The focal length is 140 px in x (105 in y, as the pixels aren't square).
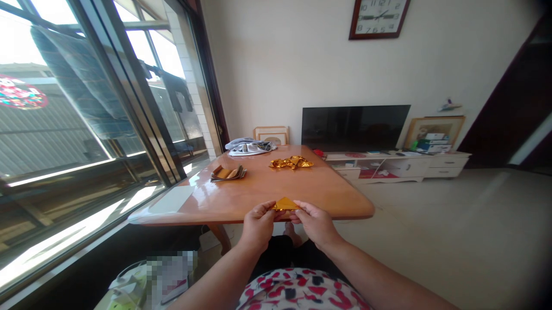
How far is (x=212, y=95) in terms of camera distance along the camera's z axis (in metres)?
1.468

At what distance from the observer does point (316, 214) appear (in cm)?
32.4

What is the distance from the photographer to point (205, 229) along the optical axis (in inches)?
48.43

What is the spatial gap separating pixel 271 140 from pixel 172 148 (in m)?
1.265

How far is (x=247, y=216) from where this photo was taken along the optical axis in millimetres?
327

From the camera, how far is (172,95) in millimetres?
2405

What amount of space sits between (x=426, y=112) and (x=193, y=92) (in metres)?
2.850

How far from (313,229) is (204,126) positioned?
188.3cm

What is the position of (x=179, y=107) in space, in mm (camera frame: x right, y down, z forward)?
(-1785, -1241, 2501)

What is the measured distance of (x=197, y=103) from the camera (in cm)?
156.6

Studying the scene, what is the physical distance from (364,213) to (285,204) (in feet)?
0.850

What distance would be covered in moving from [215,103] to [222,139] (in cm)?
53.2

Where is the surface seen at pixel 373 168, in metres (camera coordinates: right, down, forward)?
(1.357, 0.187, 1.945)

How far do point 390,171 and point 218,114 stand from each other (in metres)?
2.462

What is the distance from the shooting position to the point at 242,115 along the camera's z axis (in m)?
1.928

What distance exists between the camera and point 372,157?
5.695 feet

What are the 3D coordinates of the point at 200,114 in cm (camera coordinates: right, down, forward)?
(-90.6, -69.4, 161.3)

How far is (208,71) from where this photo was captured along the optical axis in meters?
1.357
